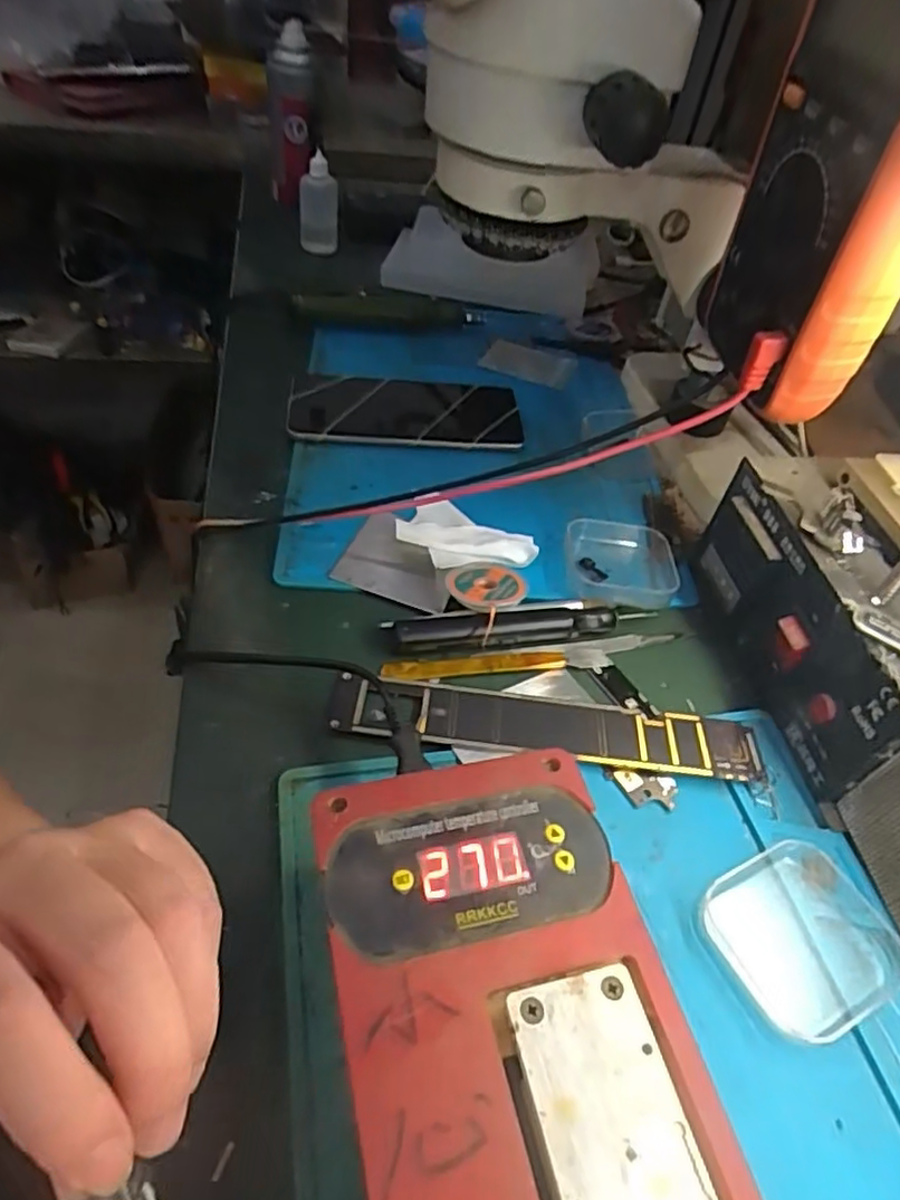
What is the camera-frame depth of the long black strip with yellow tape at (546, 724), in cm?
33.6
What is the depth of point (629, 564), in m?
0.406
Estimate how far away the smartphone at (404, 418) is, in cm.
50.2
